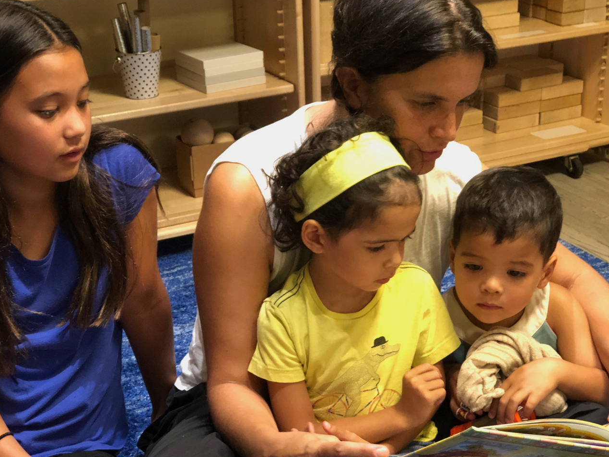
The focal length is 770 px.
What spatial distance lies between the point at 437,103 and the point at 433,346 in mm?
349

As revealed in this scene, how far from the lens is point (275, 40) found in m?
2.45

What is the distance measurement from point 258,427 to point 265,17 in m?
1.76

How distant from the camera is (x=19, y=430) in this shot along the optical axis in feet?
3.82

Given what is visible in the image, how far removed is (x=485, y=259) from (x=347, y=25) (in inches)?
15.8

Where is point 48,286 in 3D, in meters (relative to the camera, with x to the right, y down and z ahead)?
(-0.39, 0.09, 1.15)

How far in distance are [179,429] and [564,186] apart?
2.13 m

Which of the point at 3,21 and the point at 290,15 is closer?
the point at 3,21

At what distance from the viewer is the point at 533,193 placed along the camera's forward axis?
1156 mm

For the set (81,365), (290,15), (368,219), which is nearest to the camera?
(368,219)

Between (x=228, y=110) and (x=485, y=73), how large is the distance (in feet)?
5.31

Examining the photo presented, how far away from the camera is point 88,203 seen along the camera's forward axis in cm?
116

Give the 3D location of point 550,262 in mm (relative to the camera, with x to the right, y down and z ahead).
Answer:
(379, 52, 1182)

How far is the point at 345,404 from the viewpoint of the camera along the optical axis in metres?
1.09

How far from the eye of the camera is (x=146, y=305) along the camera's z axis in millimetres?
1407

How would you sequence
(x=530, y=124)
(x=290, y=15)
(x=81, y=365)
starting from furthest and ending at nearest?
1. (x=530, y=124)
2. (x=290, y=15)
3. (x=81, y=365)

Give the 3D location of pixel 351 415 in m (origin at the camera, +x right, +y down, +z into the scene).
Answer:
(0.07, 0.27, 1.10)

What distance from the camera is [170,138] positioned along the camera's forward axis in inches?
106

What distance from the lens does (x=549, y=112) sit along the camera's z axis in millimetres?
3043

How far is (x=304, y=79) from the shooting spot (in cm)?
243

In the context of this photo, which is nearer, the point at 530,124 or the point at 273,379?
the point at 273,379

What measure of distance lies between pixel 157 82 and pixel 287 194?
52.1 inches

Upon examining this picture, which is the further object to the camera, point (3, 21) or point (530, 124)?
point (530, 124)
